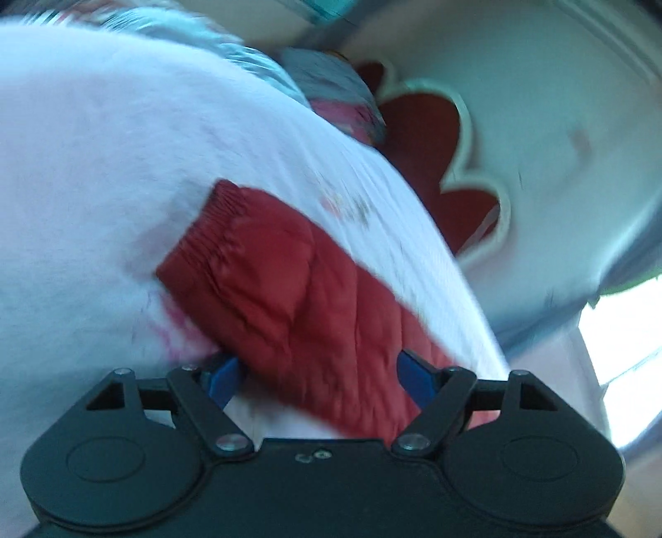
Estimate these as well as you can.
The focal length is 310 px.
**what is distance between the surface at (x=327, y=157) and the outstretched sleeve at (x=269, y=282)
A. 53.2 centimetres
B. 15.4 centimetres
C. 8.3 centimetres
D. 28.6 centimetres**
D

**What's the camera depth reading for the outstretched sleeve at (x=269, y=282)?
A. 8.5 centimetres
B. 15.0 centimetres
C. 26.7 centimetres**
B

**Checking: how far is the surface at (x=281, y=307) from my camera right now?
A. 4.5 centimetres
B. 26.7 centimetres
C. 8.2 centimetres
D. 14.8 centimetres**
D

**How far does the camera sit from the surface at (x=327, y=157)?
A. 108.2 centimetres
B. 38.4 centimetres
C. 76.6 centimetres
D. 54.2 centimetres**
B

